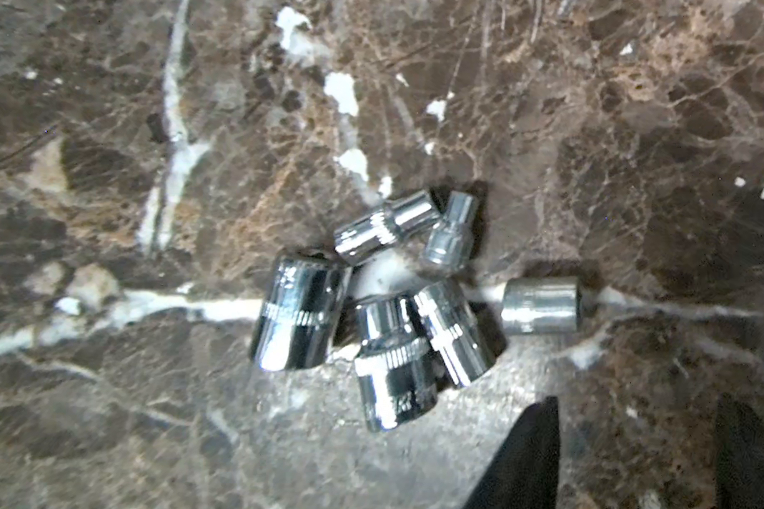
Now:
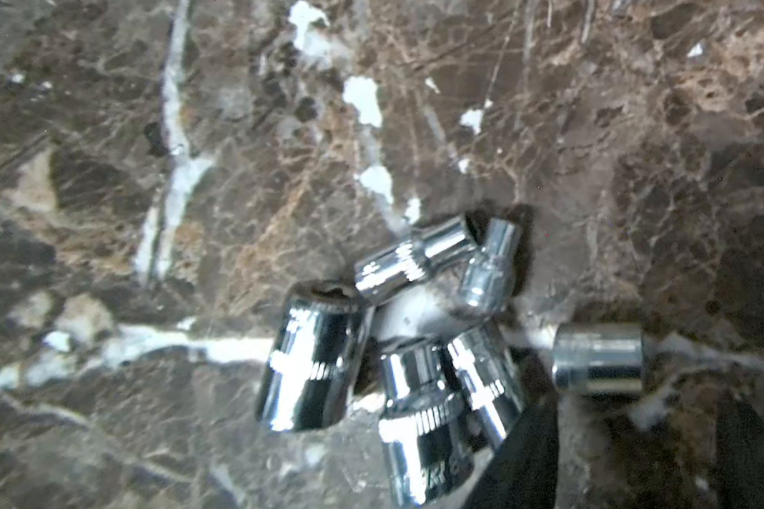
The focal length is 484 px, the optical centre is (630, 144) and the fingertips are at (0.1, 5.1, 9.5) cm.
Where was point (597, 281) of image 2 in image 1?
[544, 244]
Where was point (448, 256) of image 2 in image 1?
[415, 223]
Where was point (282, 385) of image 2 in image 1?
[272, 330]
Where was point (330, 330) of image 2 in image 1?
[313, 284]
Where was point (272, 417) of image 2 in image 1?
[264, 358]
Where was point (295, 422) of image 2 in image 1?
[283, 362]
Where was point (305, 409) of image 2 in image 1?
[292, 351]
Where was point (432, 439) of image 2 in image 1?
[400, 373]
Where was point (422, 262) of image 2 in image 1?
[393, 228]
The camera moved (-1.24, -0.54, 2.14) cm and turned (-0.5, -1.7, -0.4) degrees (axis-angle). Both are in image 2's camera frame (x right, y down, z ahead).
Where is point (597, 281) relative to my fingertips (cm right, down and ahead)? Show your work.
In image 1: (544, 244)
Lens distortion: small
Corrected for the turn = (544, 244) rotated by (0.5, 1.7, 0.4) degrees = (558, 239)
Shift in y = 239 - 281 = -42 px
Pixels from centre = 239 - 144 = 95 px
Depth = (focal length * move down - pixels from centre * move ahead) / shift = (484 * (-0.54) - 95 * 2.14) / (-42) = (-261.36 - 203.3) / (-42) = -464.66 / (-42) = 11.1 cm
Right of the camera: about -0.7 cm
Down from the camera: about 2.9 cm
From the fingertips = (right, down, depth) - fingertips = (-0.7, 2.9, 11.1) - (0.1, 5.1, 9.5) = (-0.8, -2.2, 1.6) cm
Would closing now pinch that exact spot? no
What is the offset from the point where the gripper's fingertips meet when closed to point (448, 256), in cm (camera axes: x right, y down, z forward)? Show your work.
In image 1: (415, 223)
Lens distortion: small
Corrected for the turn = (415, 223) rotated by (0.5, 1.7, 0.4) degrees = (432, 216)
Shift in y = 216 - 256 = -40 px
Pixels from centre = 216 - 144 = 72 px
Depth = (focal length * move down - pixels from centre * move ahead) / shift = (484 * (-0.54) - 72 * 2.14) / (-40) = (-261.36 - 154.08) / (-40) = -415.44 / (-40) = 10.4 cm
Right of the camera: about -3.9 cm
Down from the camera: about 2.2 cm
From the fingertips = (right, down, depth) - fingertips = (-3.9, 2.2, 10.4) - (0.1, 5.1, 9.5) = (-4.0, -2.9, 0.9) cm
Would closing now pinch that exact spot? no
